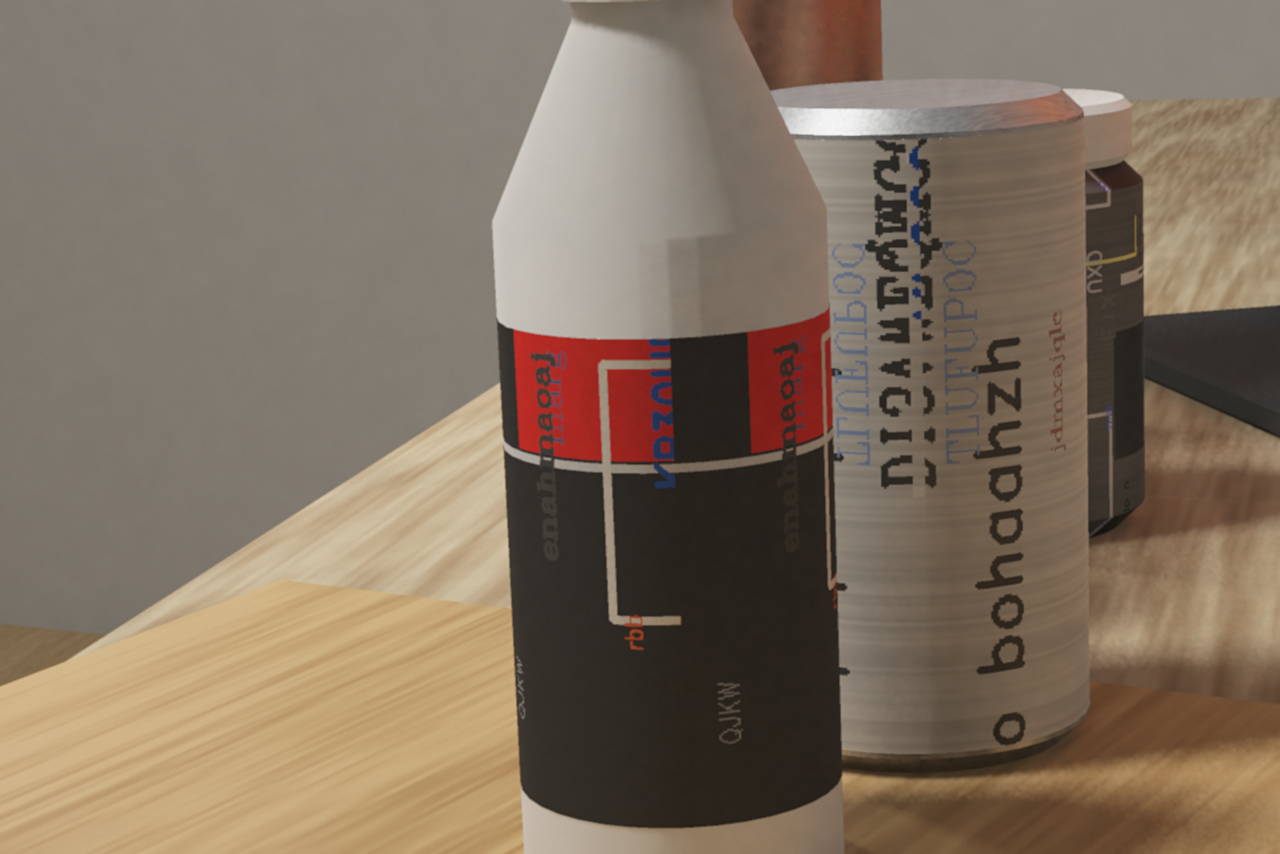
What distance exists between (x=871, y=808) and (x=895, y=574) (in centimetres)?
4.2

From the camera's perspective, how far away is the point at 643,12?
17.79 inches

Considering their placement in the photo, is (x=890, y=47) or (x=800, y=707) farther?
(x=890, y=47)

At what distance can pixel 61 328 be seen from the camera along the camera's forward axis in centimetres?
382.0

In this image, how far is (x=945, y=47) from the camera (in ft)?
10.530

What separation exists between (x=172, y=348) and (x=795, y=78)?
10.006 feet

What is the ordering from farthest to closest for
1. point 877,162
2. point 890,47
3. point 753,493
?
point 890,47
point 877,162
point 753,493

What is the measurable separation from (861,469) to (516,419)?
8.0 centimetres

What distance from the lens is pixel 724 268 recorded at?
44.7 cm

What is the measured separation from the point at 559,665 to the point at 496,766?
8.5 centimetres

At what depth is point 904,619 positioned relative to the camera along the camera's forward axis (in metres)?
0.523

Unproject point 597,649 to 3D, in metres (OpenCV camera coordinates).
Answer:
(-0.007, 0.035, 0.461)

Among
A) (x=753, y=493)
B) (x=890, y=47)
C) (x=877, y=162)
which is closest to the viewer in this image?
(x=753, y=493)

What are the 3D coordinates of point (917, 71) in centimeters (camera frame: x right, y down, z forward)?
(30.9, -39.6, 322.9)

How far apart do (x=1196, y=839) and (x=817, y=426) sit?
100mm

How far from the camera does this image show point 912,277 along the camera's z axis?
0.510 meters

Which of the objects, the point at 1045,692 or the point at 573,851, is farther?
the point at 1045,692

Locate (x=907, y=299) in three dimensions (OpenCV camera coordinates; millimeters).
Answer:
(47, -22, 511)

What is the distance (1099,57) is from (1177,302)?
215.4 cm

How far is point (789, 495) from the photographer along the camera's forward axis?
46.1 centimetres

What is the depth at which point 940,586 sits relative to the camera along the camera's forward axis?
0.521 meters

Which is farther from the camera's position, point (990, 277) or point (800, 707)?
point (990, 277)

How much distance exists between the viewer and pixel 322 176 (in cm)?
359.7
